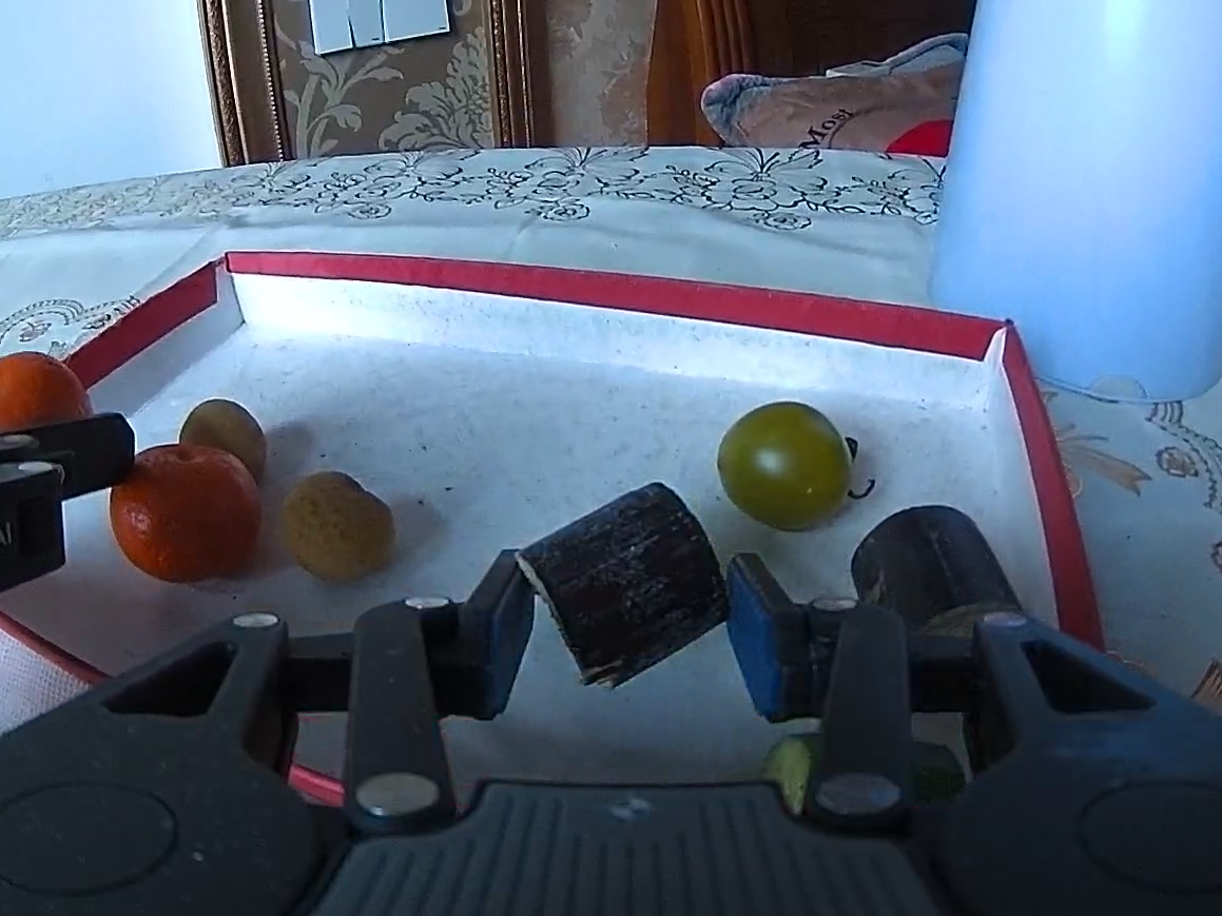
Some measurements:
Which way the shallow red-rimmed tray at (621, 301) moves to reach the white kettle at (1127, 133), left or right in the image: right.
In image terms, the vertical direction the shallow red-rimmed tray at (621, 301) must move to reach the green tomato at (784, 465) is down.
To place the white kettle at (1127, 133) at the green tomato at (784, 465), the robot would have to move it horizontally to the left in the image.
